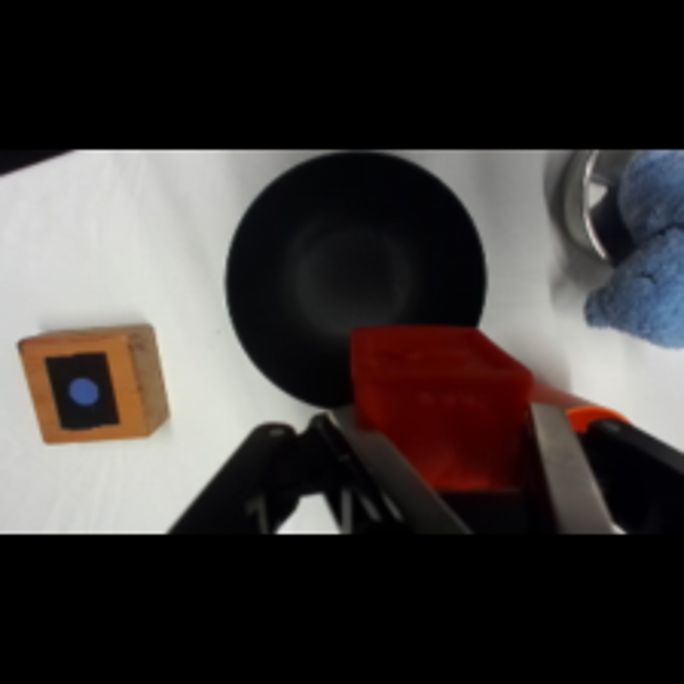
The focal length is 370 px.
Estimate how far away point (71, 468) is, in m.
0.35
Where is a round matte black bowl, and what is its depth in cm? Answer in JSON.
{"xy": [337, 245], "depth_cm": 29.9}
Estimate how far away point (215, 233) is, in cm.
30.0
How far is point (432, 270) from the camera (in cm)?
28.9
